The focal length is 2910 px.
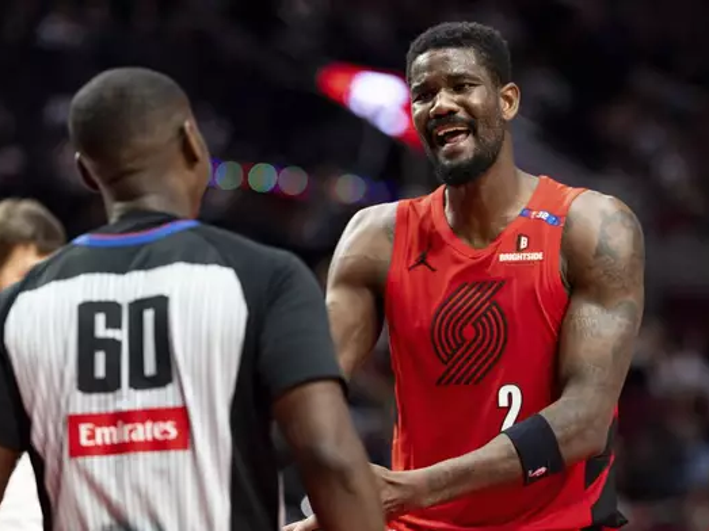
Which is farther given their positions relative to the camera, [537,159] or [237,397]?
[537,159]

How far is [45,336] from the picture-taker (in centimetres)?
639

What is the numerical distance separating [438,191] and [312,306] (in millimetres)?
3520

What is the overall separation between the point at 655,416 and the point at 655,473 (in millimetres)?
1521

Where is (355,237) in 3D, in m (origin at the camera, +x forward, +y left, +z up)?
(9.59, 0.00, 0.09)

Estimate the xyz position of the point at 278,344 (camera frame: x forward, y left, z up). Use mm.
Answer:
(6222, 162, -170)

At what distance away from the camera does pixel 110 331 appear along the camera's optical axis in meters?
6.29

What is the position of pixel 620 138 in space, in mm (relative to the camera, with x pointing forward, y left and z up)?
(29471, -2691, 1284)

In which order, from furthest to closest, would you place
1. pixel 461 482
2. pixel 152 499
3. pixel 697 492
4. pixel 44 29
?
pixel 44 29
pixel 697 492
pixel 461 482
pixel 152 499

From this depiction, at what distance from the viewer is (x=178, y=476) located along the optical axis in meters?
6.21

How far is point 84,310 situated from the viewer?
6.35m

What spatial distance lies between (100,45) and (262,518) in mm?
19606

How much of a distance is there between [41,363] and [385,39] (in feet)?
74.8

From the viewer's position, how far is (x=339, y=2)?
29.6 metres

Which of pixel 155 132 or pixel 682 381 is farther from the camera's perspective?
pixel 682 381

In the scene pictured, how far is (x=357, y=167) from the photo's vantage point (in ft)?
88.4

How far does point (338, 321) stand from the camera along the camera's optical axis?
9.34m

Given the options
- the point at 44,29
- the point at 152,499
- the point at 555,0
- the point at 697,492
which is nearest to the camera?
the point at 152,499

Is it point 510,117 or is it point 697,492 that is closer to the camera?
point 510,117

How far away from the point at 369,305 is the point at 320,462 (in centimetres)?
340

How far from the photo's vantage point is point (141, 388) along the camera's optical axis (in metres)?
6.25

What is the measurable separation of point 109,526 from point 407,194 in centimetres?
1898

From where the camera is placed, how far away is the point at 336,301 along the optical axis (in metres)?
9.47
